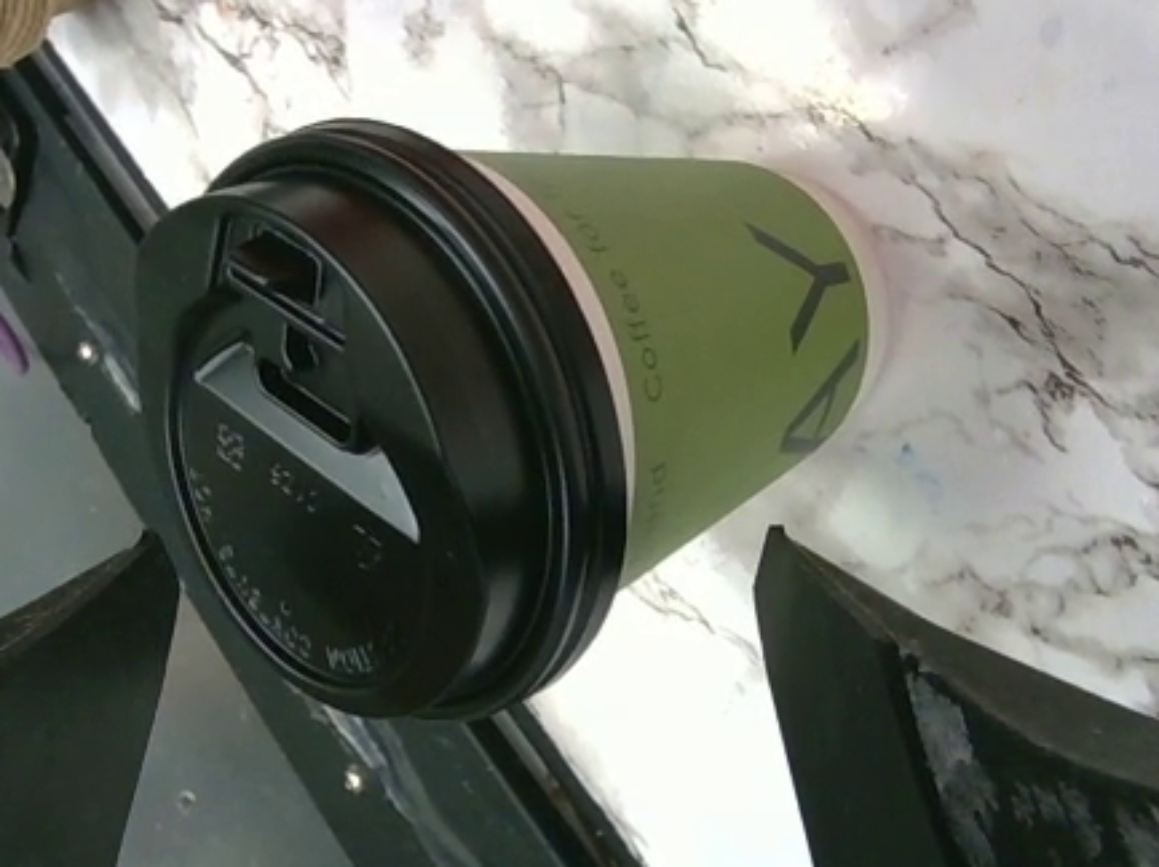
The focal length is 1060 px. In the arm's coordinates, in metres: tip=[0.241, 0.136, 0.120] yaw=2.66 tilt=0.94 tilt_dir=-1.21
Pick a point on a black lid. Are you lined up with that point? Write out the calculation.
Black lid: pixel (381, 413)
Where the gripper would land if lowered straight down: (462, 569)
Gap right in the picture ≈ 0.003 m
Gap up in the picture ≈ 0.027 m
Picture right, in the arm's axes = (cos(yaw), sin(yaw)) = (cos(2.66), sin(2.66)) = (-0.886, 0.463)
Picture up, in the arm's axes = (-sin(yaw), cos(yaw)) = (-0.463, -0.886)
Move = gap right × picture right + gap up × picture up = 0.003 × (-0.886, 0.463) + 0.027 × (-0.463, -0.886) = (-0.015, -0.023) m
New position = tip + move = (0.241, 0.136) + (-0.015, -0.023) = (0.226, 0.113) m
Distance to move = √((-0.015)² + (-0.023)²) = 0.027 m
Lined up (within 0.02 m)? 0.027 ≥ 0.02, so no
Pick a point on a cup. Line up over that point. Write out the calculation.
Cup: pixel (453, 386)
Where the gripper would land if lowered straight down: (462, 569)
Gap right in the picture ≈ 0.013 m
Gap up in the picture ≈ 0.032 m
Picture right, in the arm's axes = (cos(yaw), sin(yaw)) = (cos(2.66), sin(2.66)) = (-0.886, 0.463)
Picture up, in the arm's axes = (-sin(yaw), cos(yaw)) = (-0.463, -0.886)
Move = gap right × picture right + gap up × picture up = 0.013 × (-0.886, 0.463) + 0.032 × (-0.463, -0.886) = (-0.026, -0.022) m
New position = tip + move = (0.241, 0.136) + (-0.026, -0.022) = (0.215, 0.114) m
Distance to move = √((-0.026)² + (-0.022)²) = 0.034 m
Already lined up (within 0.02 m)? 0.034 ≥ 0.02, so no
